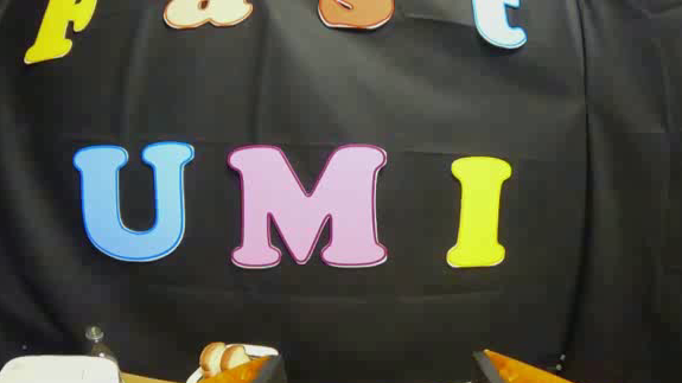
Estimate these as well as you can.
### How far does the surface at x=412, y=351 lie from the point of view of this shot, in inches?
34

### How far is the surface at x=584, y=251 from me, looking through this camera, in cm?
92

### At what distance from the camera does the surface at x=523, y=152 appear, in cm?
91

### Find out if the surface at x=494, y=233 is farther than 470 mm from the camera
yes

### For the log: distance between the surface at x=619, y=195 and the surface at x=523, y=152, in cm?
31

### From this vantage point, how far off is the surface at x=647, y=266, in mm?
714

